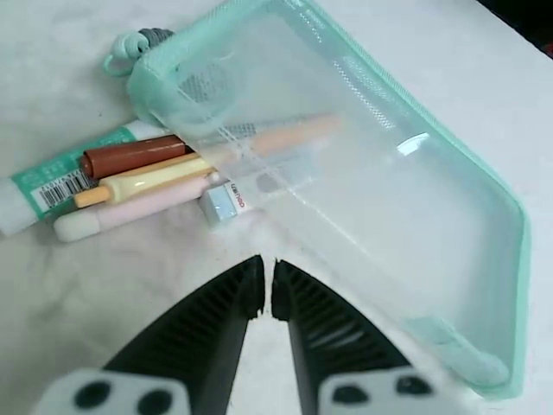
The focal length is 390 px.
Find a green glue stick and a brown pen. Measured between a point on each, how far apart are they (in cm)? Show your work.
Green glue stick: pixel (60, 185), depth ~ 15.1 cm
Brown pen: pixel (130, 156), depth ~ 15.6 cm
Gap in the image plane ~ 2.8 cm
Depth gap = 15.6 - 15.1 = 0.5 cm
Straight-line distance = sqrt(gap in the image plane**2 + depth gap**2) = sqrt(2.8**2 + 0.5**2) = 2.8 cm
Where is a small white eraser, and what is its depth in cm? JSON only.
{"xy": [226, 203], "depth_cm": 17.5}
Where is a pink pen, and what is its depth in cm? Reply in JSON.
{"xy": [130, 212], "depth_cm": 15.6}
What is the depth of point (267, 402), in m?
0.160
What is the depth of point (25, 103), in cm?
17.4
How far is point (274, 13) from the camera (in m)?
0.252
